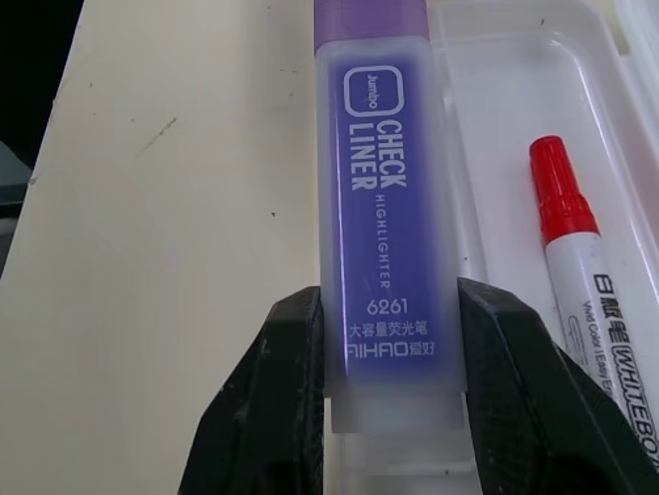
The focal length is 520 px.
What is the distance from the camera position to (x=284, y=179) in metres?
0.167

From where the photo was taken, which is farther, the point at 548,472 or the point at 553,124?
the point at 553,124

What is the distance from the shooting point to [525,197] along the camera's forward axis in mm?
154

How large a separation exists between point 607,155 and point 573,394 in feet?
0.381

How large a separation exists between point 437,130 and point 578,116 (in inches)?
3.47

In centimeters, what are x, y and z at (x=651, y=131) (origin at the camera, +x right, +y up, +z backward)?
(9.2, 3.3, -14.4)

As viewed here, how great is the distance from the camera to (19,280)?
0.158 metres

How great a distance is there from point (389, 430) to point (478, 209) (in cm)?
8.4

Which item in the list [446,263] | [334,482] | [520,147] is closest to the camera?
[446,263]

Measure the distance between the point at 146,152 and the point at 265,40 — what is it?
0.206ft

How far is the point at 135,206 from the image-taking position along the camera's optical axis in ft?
0.548

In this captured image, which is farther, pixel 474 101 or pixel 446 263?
pixel 474 101

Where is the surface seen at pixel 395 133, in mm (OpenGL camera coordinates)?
(13, 21, -97)

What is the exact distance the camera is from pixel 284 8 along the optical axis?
20.1 centimetres

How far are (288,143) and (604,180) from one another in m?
0.099

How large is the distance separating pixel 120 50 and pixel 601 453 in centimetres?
20.5

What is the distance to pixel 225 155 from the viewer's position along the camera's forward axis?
0.567 ft

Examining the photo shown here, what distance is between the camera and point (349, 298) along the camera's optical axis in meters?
0.090

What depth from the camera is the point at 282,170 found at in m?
0.169

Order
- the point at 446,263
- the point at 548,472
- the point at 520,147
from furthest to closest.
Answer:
the point at 520,147 > the point at 446,263 > the point at 548,472

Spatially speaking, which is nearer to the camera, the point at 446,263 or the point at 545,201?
the point at 446,263

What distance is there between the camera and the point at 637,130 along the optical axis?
0.149m

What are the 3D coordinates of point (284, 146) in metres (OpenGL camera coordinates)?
(-0.015, 0.034, -0.173)
